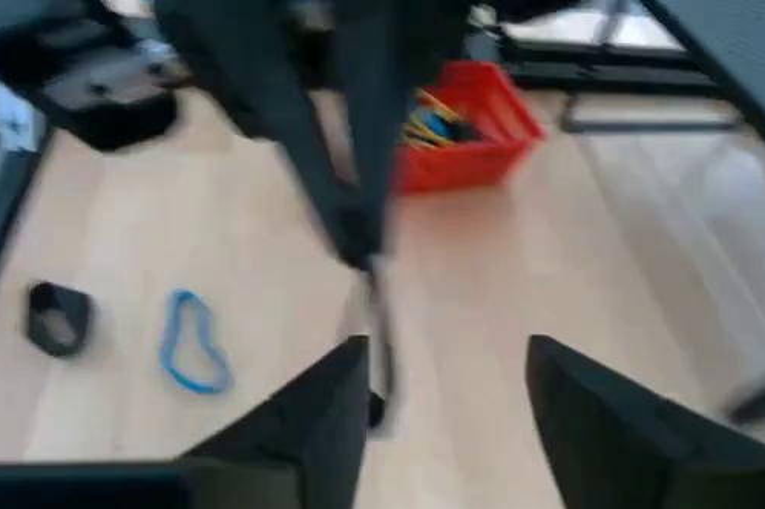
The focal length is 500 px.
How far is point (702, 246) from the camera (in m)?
0.441
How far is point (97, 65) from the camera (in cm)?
15.0
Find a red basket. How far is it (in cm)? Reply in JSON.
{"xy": [476, 91], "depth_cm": 47.9}
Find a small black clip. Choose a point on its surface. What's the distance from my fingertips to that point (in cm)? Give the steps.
Where the fingertips would meet: pixel (455, 358), depth ≈ 10.9 cm
Small black clip: pixel (52, 299), depth ≈ 30.2 cm
Ahead = object depth - fingertip depth = 30.2 - 10.9 = 19.3 cm
Right of the fingertips ≈ -22.7 cm
Down from the fingertips ≈ -0.2 cm
Distance = √(ahead² + right² + down²) = √(19.3² + (-22.7)² + (-0.2)²) = 29.8 cm
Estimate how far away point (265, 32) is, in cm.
12.5
